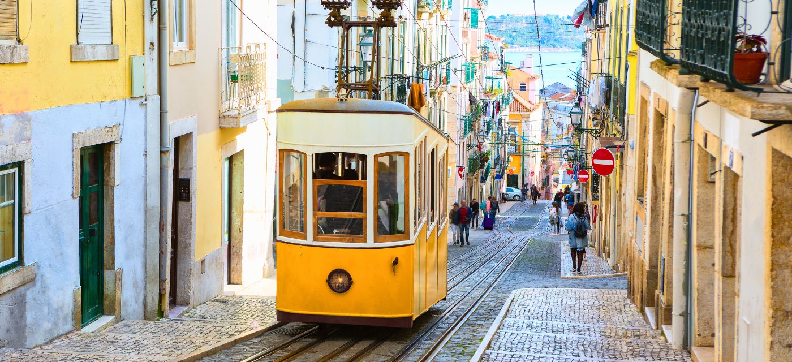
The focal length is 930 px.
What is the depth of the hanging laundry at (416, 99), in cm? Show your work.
Opposite edges: (420, 83), (415, 110)
Real span ~ 35.3 cm
Span in the image = sqrt((420 - 415)**2 + (110 - 83)**2) = 27 px
Distance from the camera = focal length * real span / span in the image = 930 * 35.3 / 27 = 1215.9 cm
